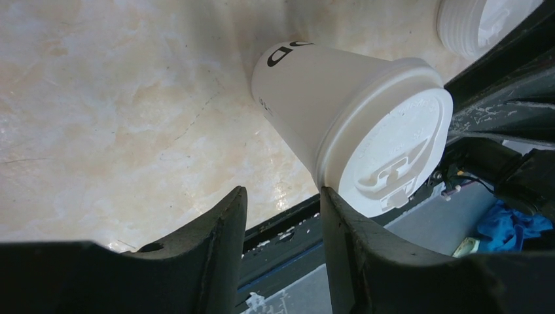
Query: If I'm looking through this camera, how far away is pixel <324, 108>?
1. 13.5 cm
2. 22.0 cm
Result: 1
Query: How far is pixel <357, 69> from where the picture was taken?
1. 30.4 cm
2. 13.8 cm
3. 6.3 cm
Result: 2
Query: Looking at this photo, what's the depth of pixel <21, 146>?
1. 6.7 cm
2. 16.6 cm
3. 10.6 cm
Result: 2
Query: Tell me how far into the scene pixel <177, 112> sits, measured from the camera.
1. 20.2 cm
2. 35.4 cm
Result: 1
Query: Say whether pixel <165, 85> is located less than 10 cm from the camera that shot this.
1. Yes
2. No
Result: 2
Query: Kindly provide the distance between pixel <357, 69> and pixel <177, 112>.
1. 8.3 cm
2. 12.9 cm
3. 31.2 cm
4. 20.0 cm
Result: 2
